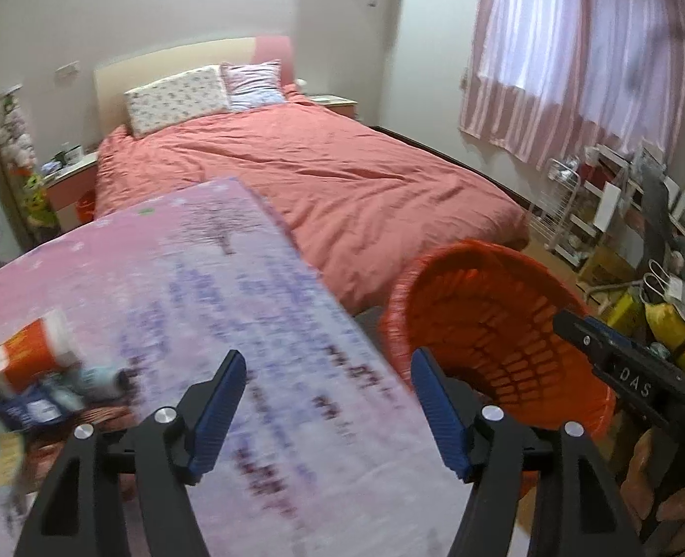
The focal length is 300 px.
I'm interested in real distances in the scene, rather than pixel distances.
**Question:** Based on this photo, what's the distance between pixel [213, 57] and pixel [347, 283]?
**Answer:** 1981 mm

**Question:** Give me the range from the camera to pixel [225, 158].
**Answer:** 1131 mm

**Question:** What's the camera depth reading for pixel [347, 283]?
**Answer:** 658 mm

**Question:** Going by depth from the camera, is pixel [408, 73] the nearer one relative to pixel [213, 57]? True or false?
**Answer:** false

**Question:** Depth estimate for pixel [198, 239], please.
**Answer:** 301 mm

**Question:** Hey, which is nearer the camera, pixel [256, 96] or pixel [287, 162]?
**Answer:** pixel [287, 162]

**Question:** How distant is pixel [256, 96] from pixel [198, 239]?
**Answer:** 1937 mm

